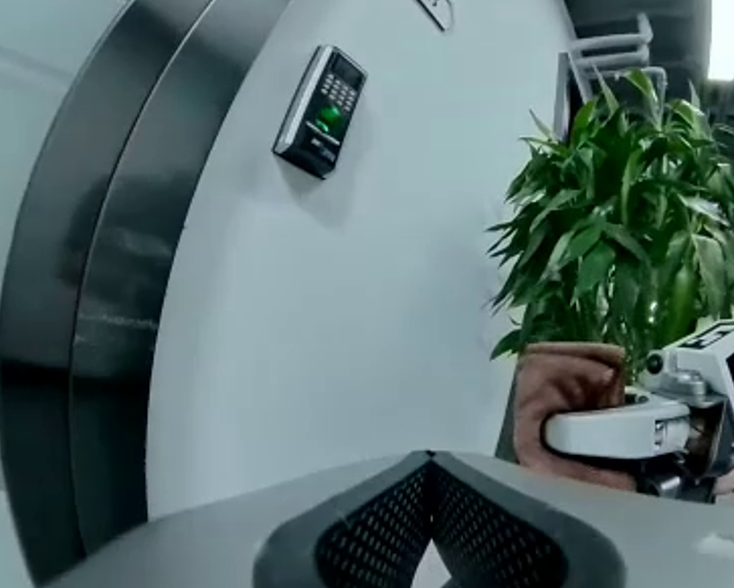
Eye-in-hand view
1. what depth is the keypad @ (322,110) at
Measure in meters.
0.40 m
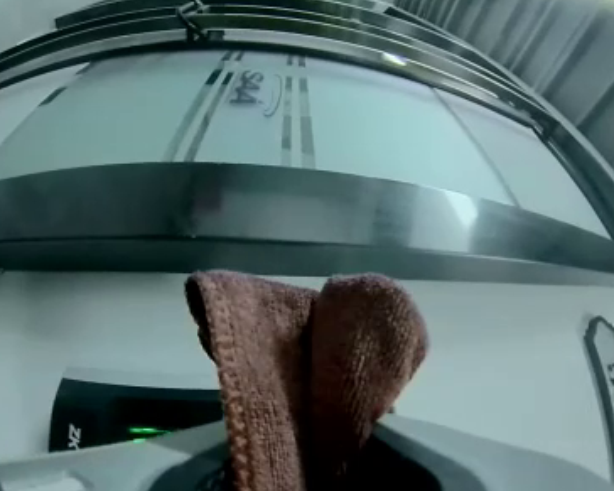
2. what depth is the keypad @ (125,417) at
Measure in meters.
0.09 m
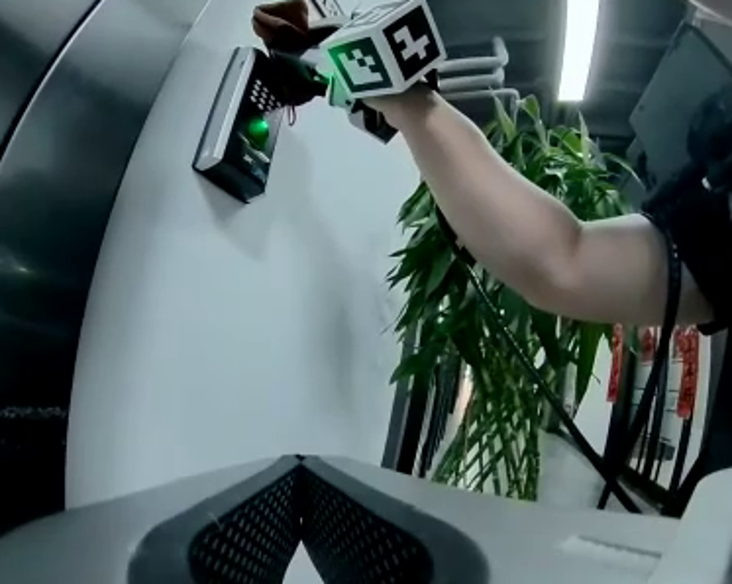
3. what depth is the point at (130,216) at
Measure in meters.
0.20 m
